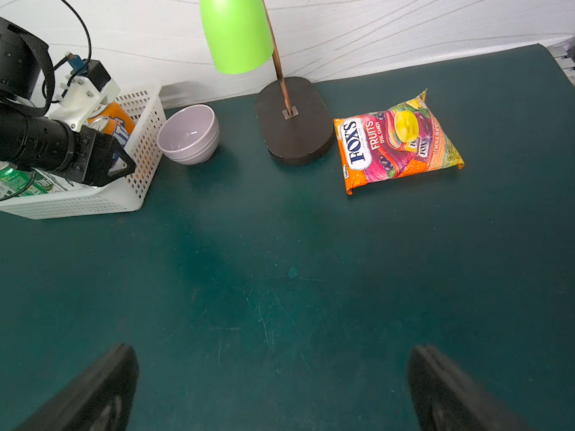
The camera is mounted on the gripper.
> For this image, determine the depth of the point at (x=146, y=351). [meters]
roughly 0.366 m
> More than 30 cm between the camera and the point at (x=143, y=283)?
yes
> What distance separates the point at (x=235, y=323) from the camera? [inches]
roughly 14.2 in
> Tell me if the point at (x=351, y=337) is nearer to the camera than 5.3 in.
no
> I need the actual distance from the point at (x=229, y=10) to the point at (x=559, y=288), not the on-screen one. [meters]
roughly 0.444 m
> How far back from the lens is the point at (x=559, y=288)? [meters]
roughly 0.312 m
